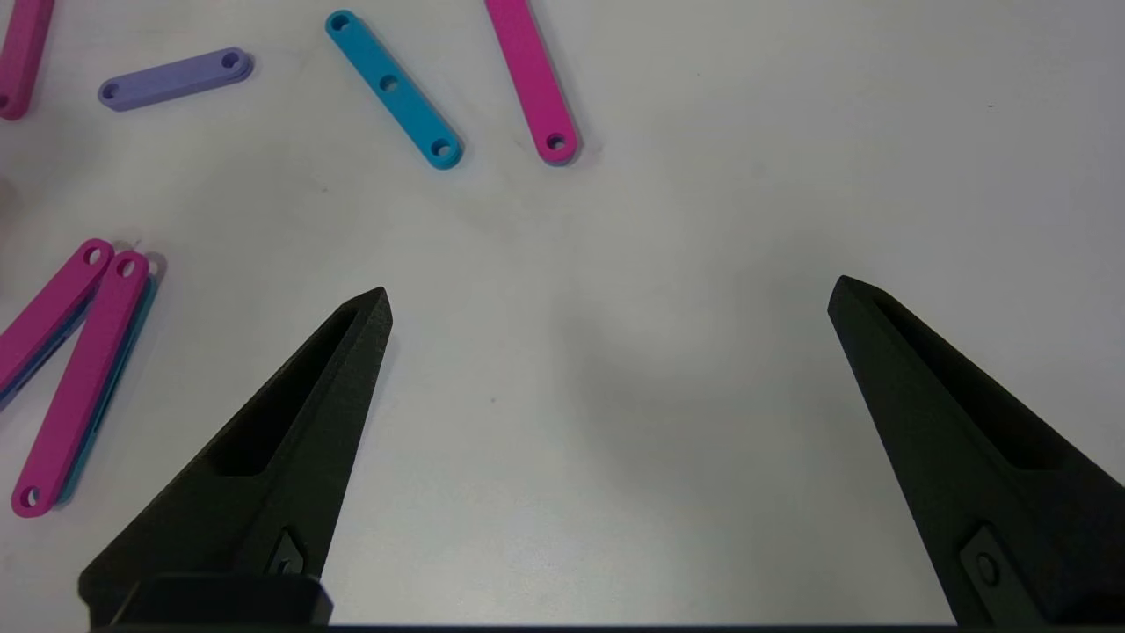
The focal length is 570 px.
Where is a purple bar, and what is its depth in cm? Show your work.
Pixel: (175, 78)
Edge pixels: (99, 99), (253, 59)
Span in pixels = sqrt((253 - 99)**2 + (99 - 59)**2) = 159 px
True span ~ 9.0 cm
Distance = focal length * true span / span in pixels = 570 * 9.0 / 159 = 32.3 cm
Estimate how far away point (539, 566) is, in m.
0.235
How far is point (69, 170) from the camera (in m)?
0.315
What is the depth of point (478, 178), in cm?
28.3
